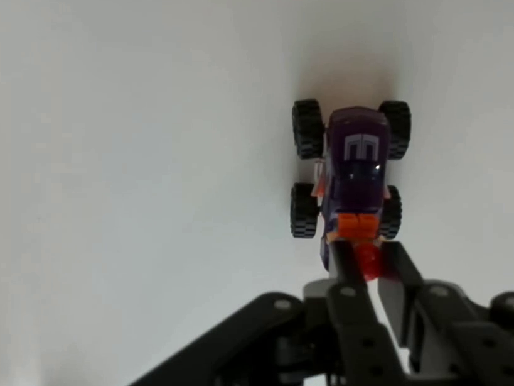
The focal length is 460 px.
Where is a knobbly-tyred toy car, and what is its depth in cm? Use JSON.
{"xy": [348, 195], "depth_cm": 19.0}
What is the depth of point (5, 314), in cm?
25.1
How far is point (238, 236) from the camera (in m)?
0.244
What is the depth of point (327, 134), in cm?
20.2
